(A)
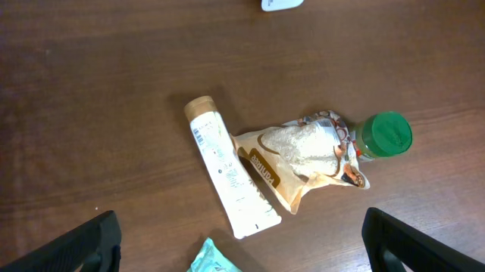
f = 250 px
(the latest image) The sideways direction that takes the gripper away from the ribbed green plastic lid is left.
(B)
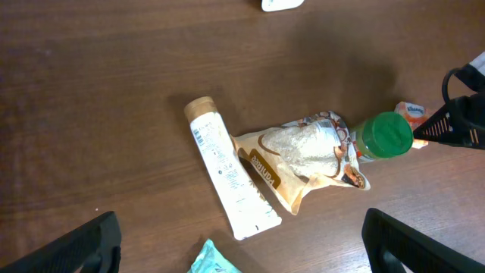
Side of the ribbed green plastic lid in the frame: right.
